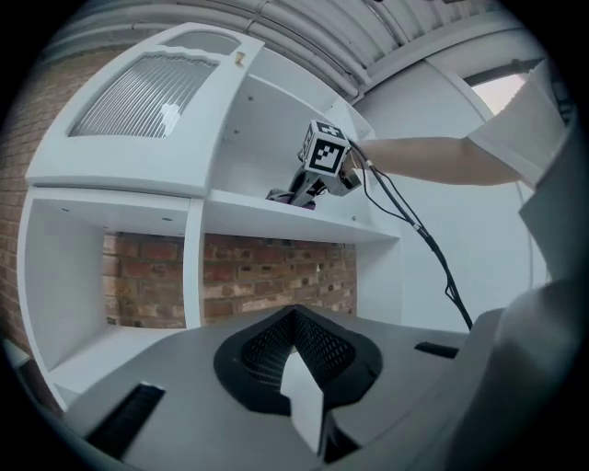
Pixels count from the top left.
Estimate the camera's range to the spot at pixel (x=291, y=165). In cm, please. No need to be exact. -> 54 centimeters
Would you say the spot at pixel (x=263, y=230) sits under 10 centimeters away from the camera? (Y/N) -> N
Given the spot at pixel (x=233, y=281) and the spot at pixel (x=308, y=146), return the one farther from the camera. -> the spot at pixel (x=233, y=281)
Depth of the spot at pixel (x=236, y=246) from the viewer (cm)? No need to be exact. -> 45 centimeters
